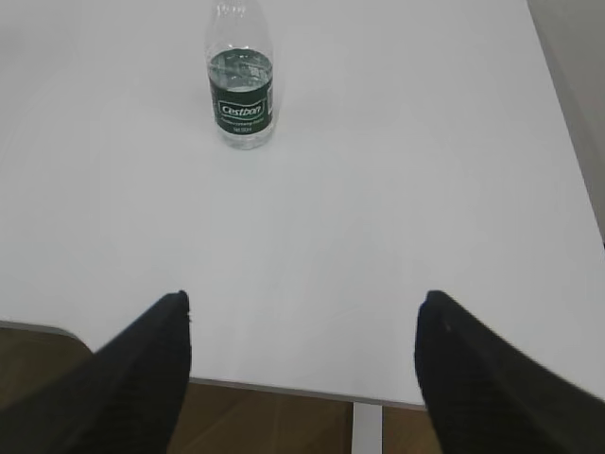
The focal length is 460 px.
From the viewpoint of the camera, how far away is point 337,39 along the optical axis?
1.793 feet

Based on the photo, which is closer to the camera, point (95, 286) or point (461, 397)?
point (461, 397)

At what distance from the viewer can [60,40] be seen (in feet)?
1.749

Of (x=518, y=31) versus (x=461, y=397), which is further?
(x=518, y=31)

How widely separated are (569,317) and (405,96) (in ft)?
0.863

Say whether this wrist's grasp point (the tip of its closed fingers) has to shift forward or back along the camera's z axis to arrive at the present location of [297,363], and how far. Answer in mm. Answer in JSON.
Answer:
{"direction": "forward", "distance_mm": 205}

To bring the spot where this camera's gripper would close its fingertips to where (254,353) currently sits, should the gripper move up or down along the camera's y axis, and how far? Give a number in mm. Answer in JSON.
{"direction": "down", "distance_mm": 77}

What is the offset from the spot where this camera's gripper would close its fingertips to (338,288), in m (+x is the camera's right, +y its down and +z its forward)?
(0.028, 0.036, 0.241)

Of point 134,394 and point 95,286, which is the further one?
point 95,286

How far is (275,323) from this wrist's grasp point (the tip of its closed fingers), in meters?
0.231

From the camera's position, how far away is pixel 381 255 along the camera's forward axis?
37.9 cm

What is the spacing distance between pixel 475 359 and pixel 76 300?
1.103ft

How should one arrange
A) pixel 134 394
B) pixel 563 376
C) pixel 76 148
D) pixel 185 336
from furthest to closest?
pixel 76 148
pixel 563 376
pixel 185 336
pixel 134 394

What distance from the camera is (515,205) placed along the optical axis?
0.411m

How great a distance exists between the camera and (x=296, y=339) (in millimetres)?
337

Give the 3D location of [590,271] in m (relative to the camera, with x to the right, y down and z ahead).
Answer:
(0.228, 0.050, 0.374)

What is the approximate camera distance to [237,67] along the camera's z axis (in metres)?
0.371

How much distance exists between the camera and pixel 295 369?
324mm

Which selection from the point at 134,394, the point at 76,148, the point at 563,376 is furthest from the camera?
the point at 76,148

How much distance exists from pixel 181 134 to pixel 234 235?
0.428 feet

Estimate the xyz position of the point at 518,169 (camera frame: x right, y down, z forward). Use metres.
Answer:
(0.199, -0.037, 0.435)

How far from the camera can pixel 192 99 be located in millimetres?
482

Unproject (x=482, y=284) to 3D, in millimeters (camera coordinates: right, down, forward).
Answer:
(140, 59, 366)

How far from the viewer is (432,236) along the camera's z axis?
390 mm

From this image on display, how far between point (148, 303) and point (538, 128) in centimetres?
40.0
